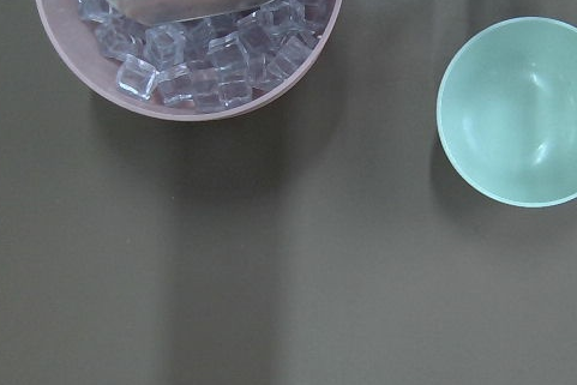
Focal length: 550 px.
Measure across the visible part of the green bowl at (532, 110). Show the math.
Real span ≈ 13.6 cm
Opposite edges: (532, 17), (532, 206)
Span in the image = 206 - 17 = 189 px
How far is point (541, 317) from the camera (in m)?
0.444
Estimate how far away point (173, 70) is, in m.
0.391
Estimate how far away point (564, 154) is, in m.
0.431
